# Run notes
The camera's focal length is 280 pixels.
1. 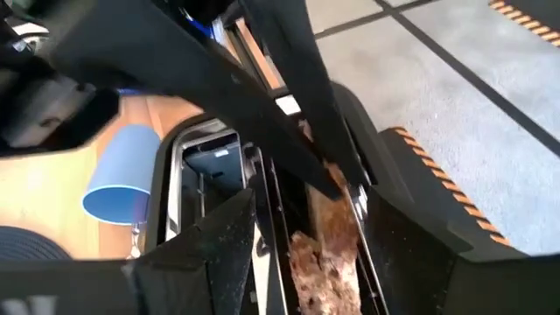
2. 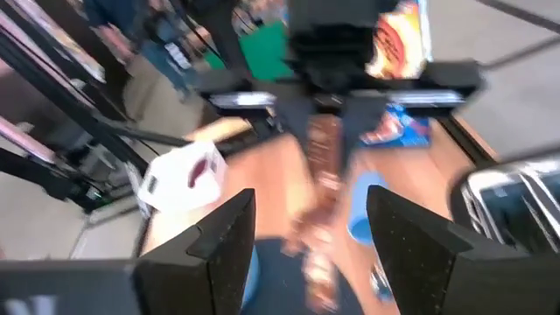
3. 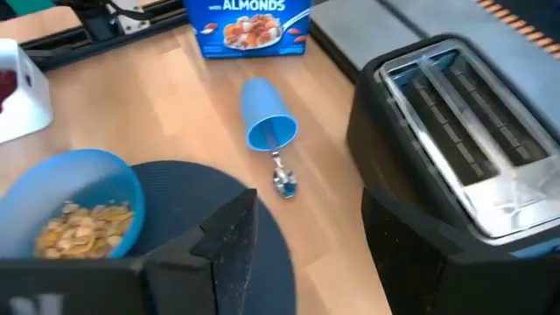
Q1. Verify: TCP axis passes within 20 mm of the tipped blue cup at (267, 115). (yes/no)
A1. No.

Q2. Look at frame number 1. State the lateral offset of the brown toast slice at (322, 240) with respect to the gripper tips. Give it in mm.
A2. Right by 6 mm.

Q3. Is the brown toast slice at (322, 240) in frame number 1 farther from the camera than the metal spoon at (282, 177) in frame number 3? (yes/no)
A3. No.

